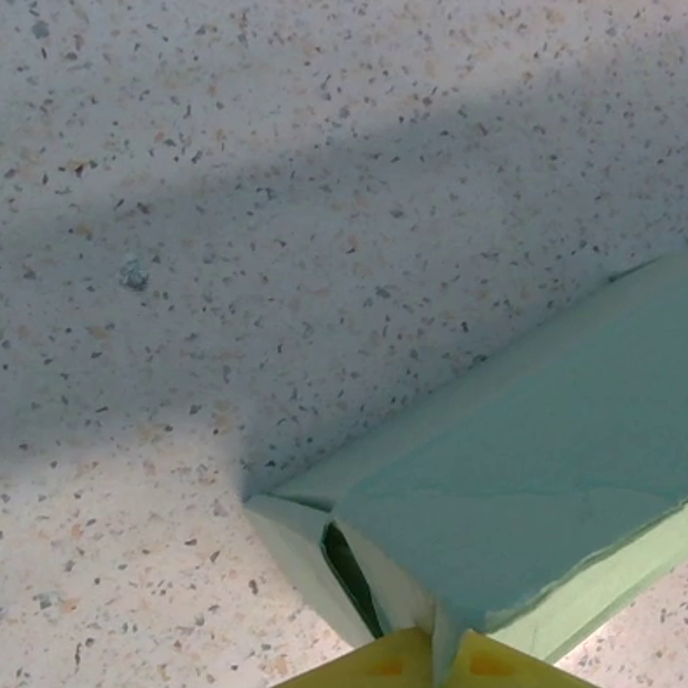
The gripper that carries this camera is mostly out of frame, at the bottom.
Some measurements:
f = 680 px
Input: which direction should the robot hand go, and how much, to face the box at pixel [638, 419] straight on
I need it in centimeters. Round it.
Output: 3 cm to the right, then 3 cm up
Input: Distance of the box at pixel [638, 419] from the lens (centimeters)? Round it.
Output: about 10 cm
